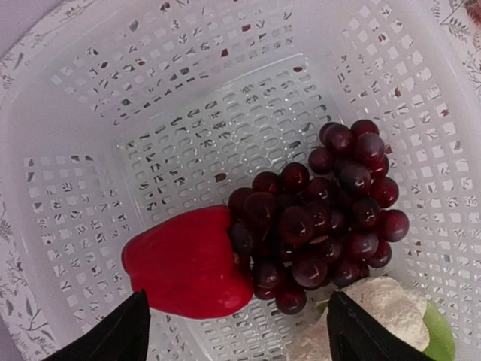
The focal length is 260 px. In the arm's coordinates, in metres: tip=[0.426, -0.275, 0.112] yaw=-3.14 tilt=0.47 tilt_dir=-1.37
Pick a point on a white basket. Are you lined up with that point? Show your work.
White basket: pixel (176, 94)
Going straight down, the gripper lands at: (247, 268)
Error right in the image ≈ -0.062 m
Error up in the image ≈ 0.121 m
Image right, in the arm's axes = (cos(yaw), sin(yaw)) = (cos(-3.14), sin(-3.14)) = (-1.000, -0.002)
Image up, in the arm's axes = (-sin(yaw), cos(yaw)) = (0.002, -1.000)
Move = error right * image right + error up * image up = -0.062 * (-1.000, -0.002) + 0.121 * (0.002, -1.000) = (0.062, -0.121) m
Goal = tip + move = (0.426, -0.275) + (0.062, -0.121) = (0.488, -0.396) m
Distance to move = sqrt(0.062^2 + (-0.121)^2) = 0.136 m
Lined up (within 0.02 m)? 0.136 >= 0.02, so no
